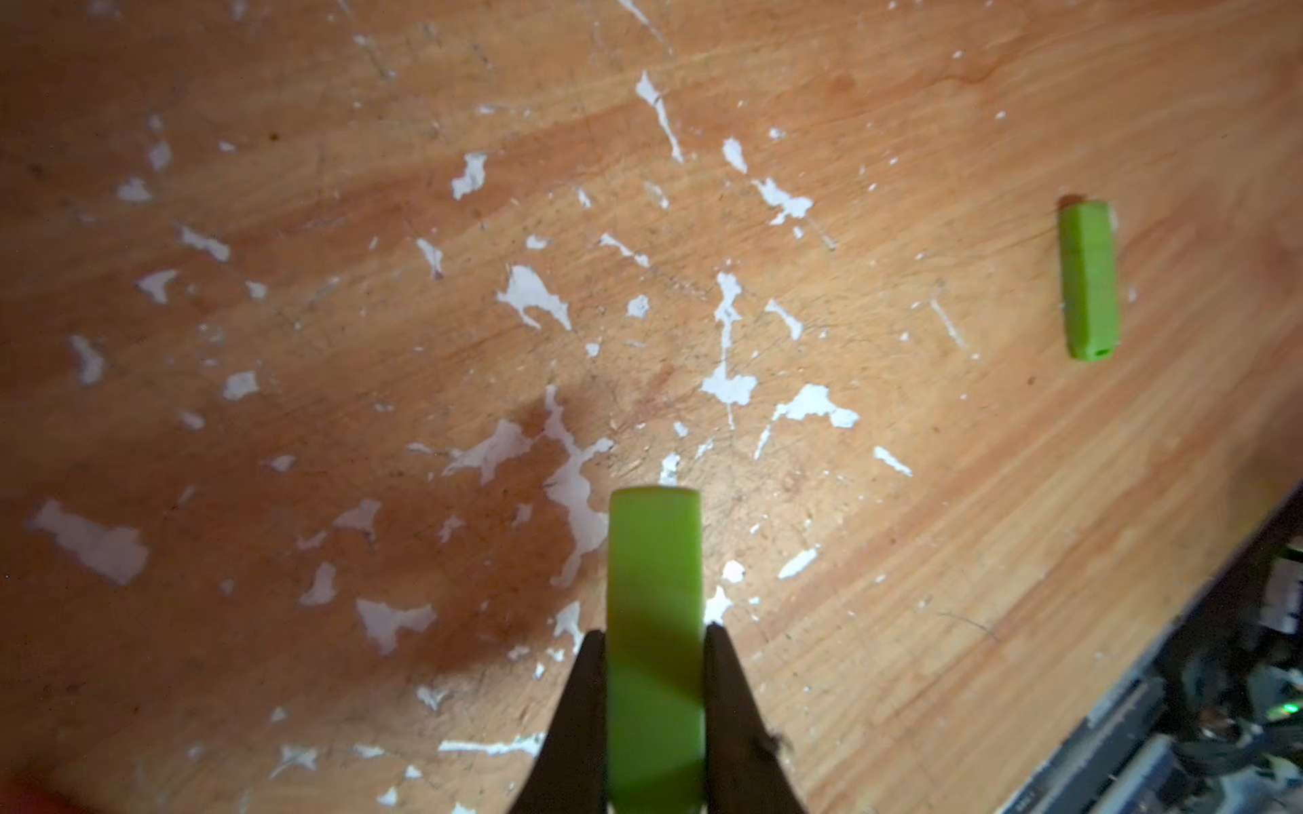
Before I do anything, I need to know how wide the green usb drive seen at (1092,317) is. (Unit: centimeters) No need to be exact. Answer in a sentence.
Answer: To grasp the green usb drive seen at (1092,317), the gripper must open about 2 centimeters.
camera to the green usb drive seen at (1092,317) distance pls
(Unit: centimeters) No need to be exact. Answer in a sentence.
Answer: Judging by eye, the green usb drive seen at (1092,317) is 18 centimeters from the camera.
